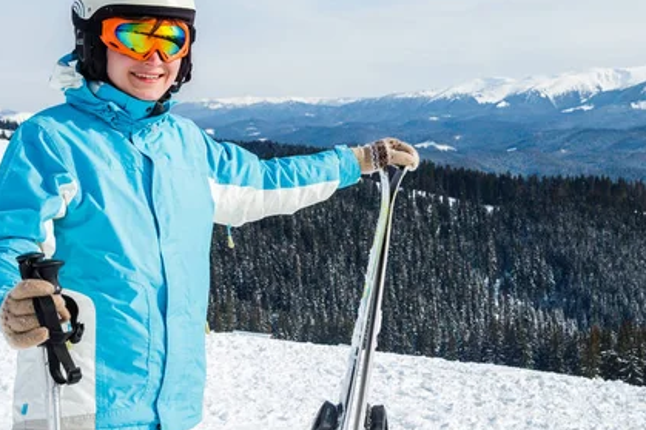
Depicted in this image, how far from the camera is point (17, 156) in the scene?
7.51 feet

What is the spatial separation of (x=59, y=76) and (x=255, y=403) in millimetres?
9587

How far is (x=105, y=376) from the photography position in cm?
242

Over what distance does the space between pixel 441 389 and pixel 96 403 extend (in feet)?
38.3

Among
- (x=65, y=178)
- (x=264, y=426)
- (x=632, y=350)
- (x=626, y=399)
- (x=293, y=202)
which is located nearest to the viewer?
(x=65, y=178)

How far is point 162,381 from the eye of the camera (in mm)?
2540

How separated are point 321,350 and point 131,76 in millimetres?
15565

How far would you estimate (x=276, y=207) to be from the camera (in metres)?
3.28

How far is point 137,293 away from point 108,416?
41cm

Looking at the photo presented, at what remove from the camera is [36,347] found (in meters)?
2.34

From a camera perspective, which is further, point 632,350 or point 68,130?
point 632,350

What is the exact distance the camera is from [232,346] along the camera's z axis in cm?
1705

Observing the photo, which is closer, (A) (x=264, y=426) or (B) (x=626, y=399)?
(A) (x=264, y=426)

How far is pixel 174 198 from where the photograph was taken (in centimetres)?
263

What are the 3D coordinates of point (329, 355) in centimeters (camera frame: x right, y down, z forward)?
(14, 323, 1712)

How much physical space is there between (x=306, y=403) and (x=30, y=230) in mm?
10183

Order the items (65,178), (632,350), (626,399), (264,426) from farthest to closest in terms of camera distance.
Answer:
1. (632,350)
2. (626,399)
3. (264,426)
4. (65,178)

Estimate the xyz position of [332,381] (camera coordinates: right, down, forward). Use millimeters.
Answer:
(173, 3110, 13893)

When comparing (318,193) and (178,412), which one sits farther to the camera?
(318,193)

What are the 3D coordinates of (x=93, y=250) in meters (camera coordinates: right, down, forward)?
(-0.73, 0.11, 2.36)

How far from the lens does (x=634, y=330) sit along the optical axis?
5479 cm

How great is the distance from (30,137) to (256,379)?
1150 cm

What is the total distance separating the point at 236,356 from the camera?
51.4 feet
